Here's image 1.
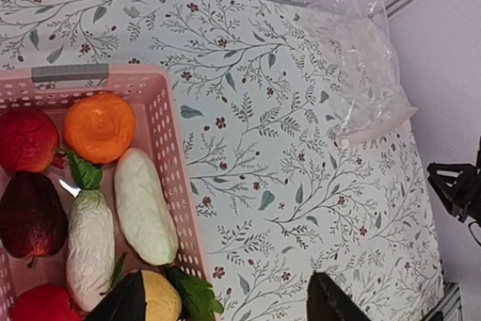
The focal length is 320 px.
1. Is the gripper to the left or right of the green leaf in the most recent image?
right
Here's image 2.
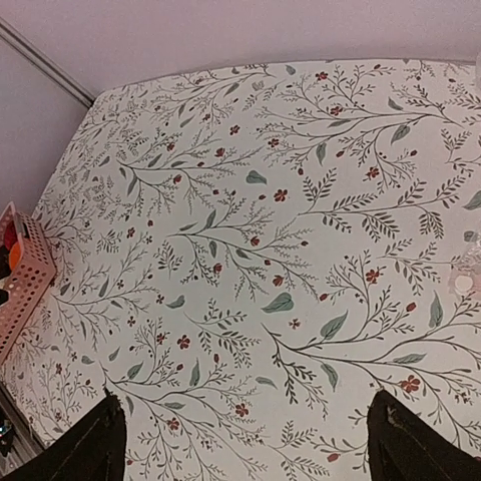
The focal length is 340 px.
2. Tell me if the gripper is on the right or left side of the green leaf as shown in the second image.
left
